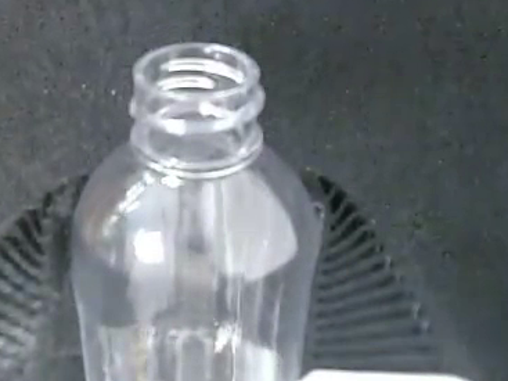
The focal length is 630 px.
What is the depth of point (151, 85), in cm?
10.7
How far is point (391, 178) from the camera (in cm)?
17.6
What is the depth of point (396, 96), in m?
0.175
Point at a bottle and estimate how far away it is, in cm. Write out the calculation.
Position in the image: (195, 237)
Opposite edges: (72, 247), (319, 247)
Size in pixels = 319 − 72 = 247 px
Real size ≈ 4.3 cm
Depth = focal length × real size ÷ size in pixels = 630 × 4.3 ÷ 247 = 11.0 cm
